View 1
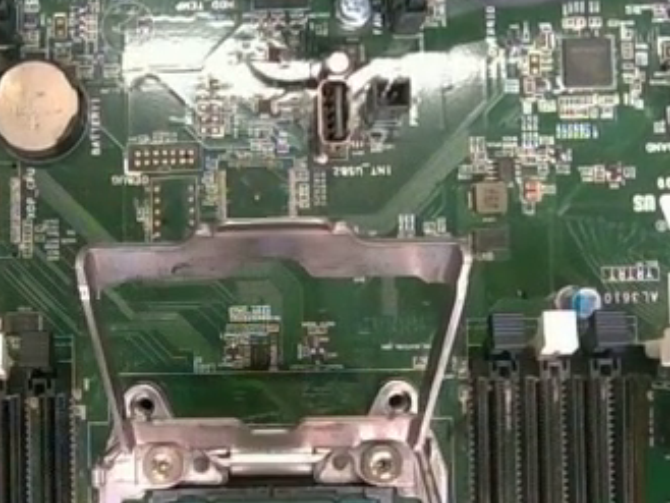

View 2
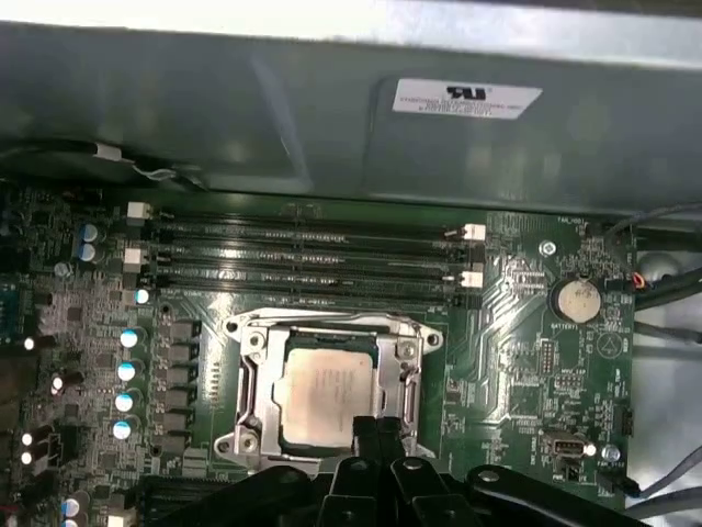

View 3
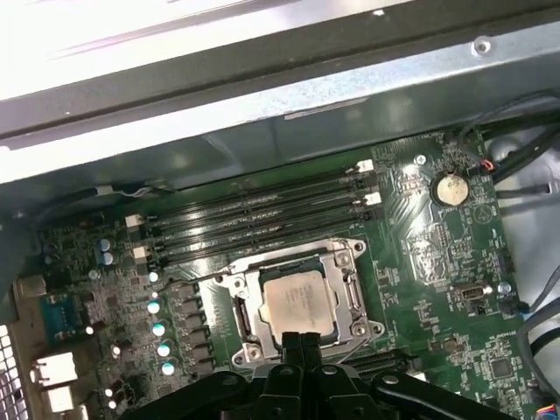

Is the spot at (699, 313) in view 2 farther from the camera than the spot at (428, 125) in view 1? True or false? true
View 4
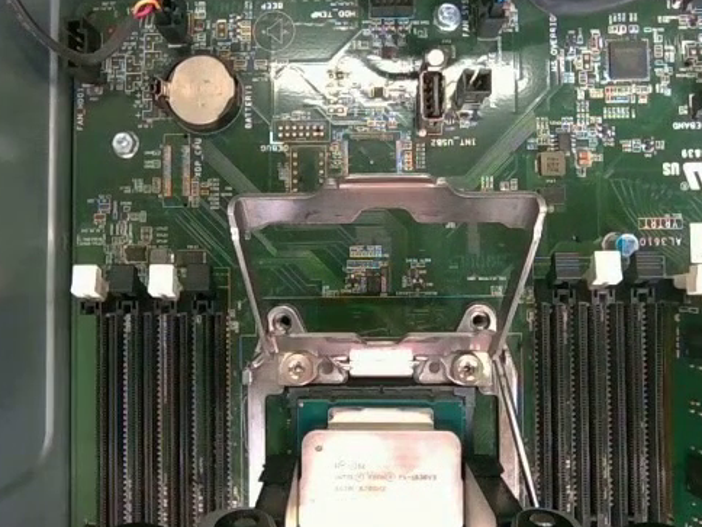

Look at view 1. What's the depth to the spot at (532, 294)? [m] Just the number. 0.184
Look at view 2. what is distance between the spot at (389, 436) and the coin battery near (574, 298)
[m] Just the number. 0.116
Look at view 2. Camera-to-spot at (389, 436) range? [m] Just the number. 0.140
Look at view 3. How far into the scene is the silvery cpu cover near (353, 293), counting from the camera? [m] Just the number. 0.222
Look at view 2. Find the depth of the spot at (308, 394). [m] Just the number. 0.195
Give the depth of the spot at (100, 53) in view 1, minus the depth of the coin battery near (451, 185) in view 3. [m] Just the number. -0.041
